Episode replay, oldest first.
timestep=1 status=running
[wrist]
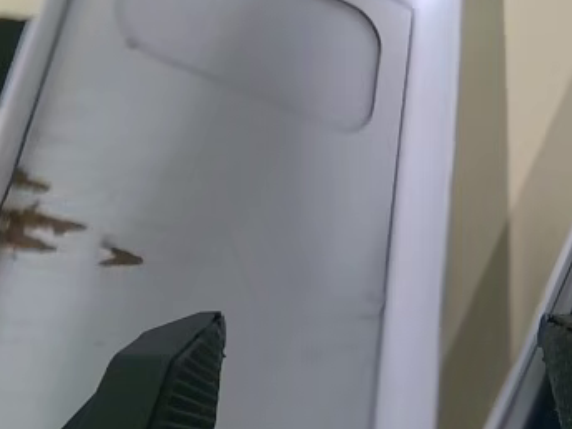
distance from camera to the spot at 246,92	16 cm
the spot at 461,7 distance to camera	19 cm
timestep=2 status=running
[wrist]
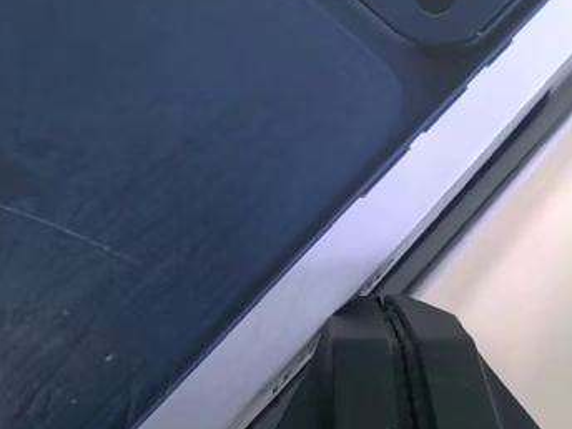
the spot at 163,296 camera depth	9 cm
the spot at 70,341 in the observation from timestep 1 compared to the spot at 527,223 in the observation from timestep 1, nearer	the spot at 70,341 in the observation from timestep 1
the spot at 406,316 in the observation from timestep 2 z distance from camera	9 cm
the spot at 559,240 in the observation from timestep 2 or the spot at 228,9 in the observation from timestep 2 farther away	the spot at 559,240 in the observation from timestep 2
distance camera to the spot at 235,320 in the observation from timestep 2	9 cm
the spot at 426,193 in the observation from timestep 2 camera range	10 cm
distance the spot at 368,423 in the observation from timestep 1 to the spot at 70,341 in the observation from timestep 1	7 cm
